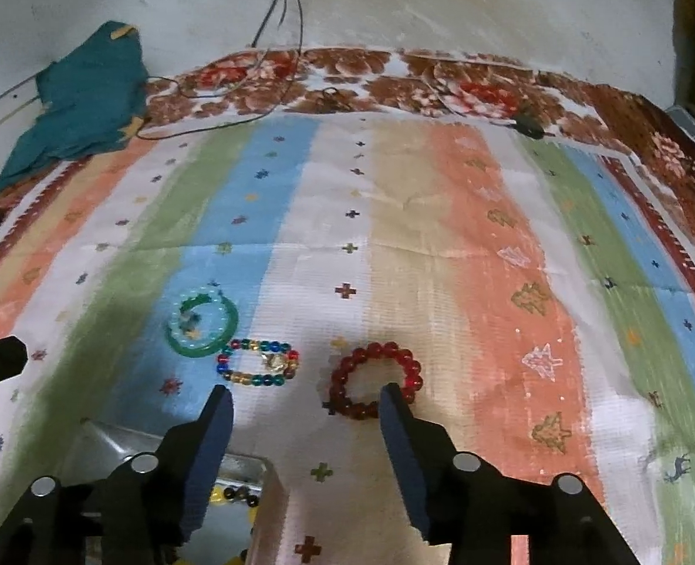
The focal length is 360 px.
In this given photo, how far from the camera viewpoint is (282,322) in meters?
0.320

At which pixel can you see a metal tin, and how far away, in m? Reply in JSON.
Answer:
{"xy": [263, 488], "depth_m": 0.159}

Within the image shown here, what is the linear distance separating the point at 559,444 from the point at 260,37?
3.519ft

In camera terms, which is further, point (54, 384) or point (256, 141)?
point (256, 141)

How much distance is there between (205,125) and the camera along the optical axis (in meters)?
0.667

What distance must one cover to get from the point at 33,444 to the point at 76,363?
0.320 ft

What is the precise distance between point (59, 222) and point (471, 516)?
0.666 meters

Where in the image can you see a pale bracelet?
[202,324]

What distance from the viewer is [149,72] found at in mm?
871

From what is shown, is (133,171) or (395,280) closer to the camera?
(395,280)

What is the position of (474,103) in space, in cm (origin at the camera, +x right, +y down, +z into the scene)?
(28.9, -39.9, 69.9)

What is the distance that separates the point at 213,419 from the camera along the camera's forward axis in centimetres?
9.2

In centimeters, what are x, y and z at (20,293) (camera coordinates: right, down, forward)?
(-45.0, 0.6, 34.7)

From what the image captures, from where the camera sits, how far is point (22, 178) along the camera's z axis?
1.956 feet

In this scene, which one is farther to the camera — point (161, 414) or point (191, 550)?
point (161, 414)

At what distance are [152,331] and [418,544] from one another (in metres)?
0.298

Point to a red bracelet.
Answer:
[375, 380]

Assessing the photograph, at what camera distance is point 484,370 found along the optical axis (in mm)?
284

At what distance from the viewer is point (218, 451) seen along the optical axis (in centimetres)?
8.7

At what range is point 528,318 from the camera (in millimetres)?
319

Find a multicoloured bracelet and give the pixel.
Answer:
(257, 362)
